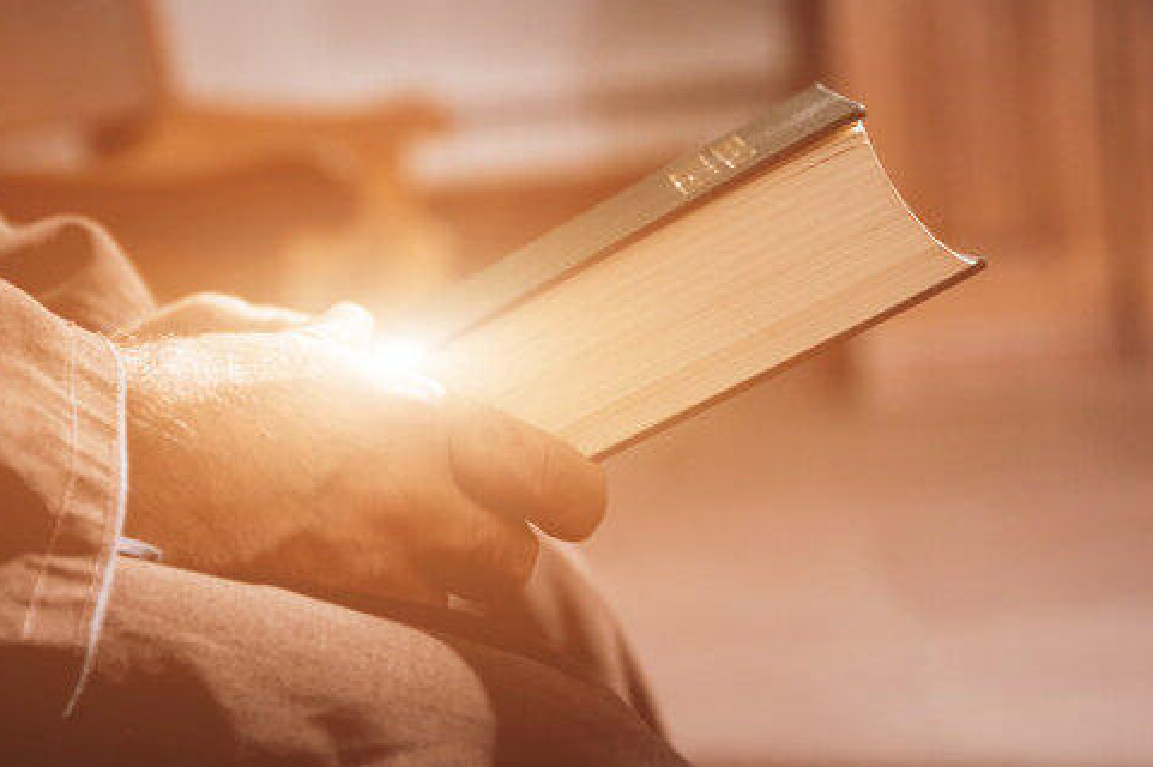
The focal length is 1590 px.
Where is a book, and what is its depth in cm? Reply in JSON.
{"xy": [691, 281], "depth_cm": 45.8}
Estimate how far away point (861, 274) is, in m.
0.456
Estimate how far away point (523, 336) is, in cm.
46.1
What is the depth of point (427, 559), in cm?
41.8
